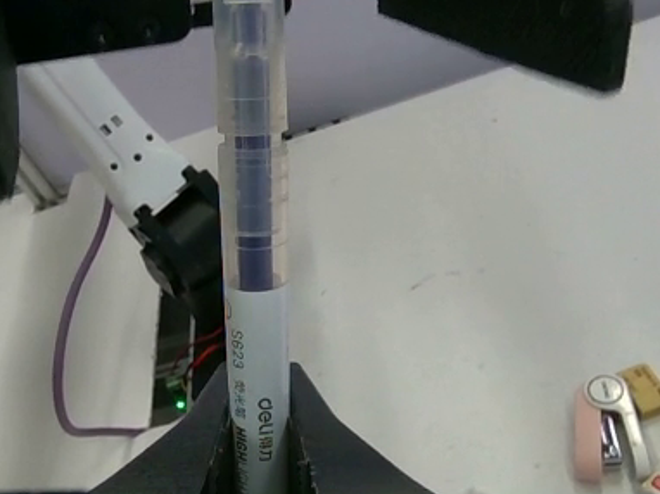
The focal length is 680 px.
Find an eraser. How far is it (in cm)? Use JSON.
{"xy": [653, 398], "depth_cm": 42.8}
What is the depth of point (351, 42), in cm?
74.9
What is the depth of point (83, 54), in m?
0.15
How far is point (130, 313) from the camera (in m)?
0.67
